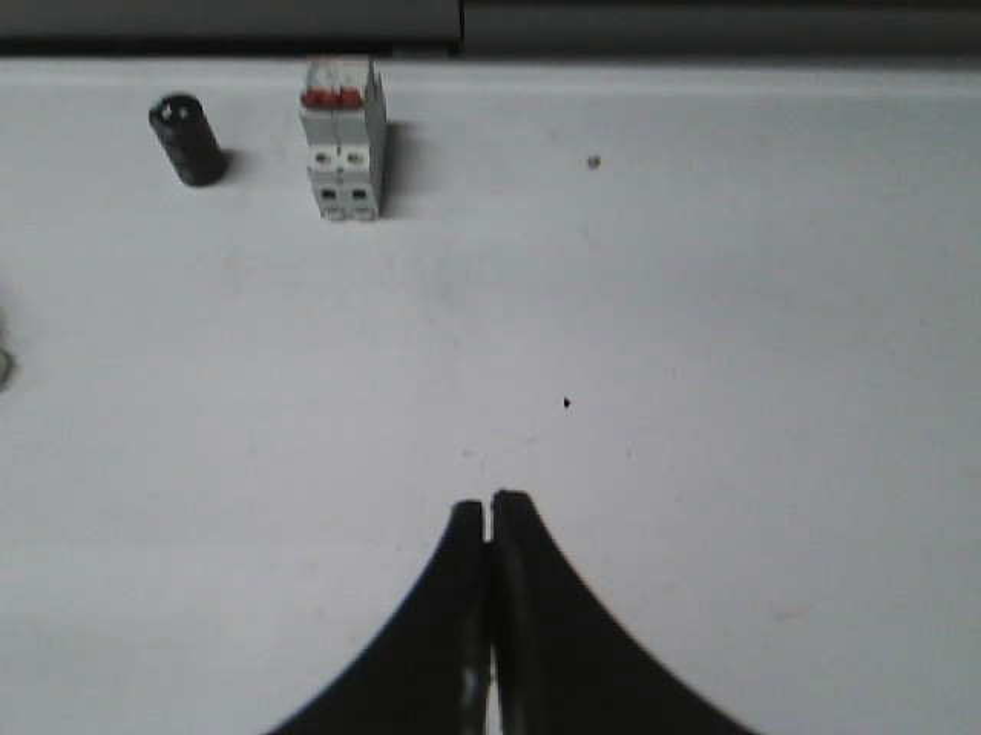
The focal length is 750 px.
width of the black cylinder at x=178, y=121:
3 cm
